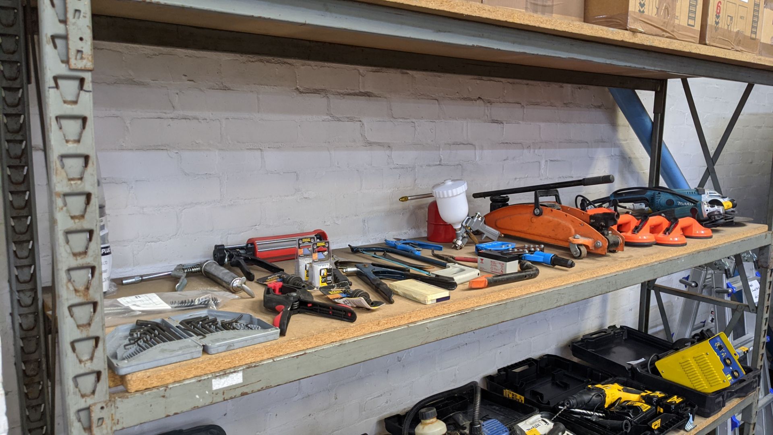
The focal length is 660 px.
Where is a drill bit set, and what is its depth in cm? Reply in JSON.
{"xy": [182, 339], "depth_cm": 101.5}
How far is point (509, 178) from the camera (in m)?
2.048
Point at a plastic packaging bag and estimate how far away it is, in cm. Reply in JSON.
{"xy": [161, 303], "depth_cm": 115.4}
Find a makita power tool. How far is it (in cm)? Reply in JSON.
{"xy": [669, 203], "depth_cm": 191.1}
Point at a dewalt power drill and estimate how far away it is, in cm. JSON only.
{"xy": [621, 406], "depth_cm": 176.0}
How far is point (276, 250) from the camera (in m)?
1.479
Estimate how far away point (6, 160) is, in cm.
112.2
